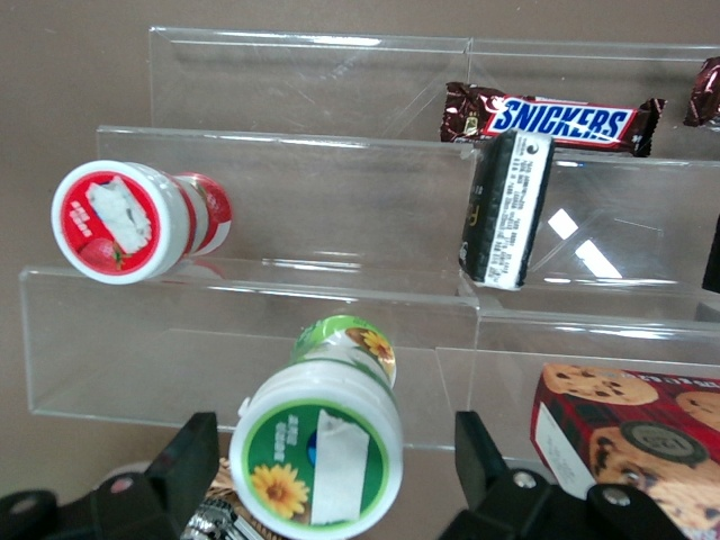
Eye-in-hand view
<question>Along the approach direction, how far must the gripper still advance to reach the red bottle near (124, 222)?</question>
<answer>0.041 m</answer>
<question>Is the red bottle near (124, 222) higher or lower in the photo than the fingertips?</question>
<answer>Higher</answer>
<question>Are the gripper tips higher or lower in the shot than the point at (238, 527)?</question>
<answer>Higher</answer>
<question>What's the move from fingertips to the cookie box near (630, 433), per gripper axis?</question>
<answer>Right: 0.101 m, down: 0.002 m, back: 0.007 m</answer>
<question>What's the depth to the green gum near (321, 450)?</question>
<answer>0.130 m</answer>
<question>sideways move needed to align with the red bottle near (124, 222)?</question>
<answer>Left: 0.095 m</answer>
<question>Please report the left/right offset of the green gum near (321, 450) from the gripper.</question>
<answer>Left: 0.003 m</answer>
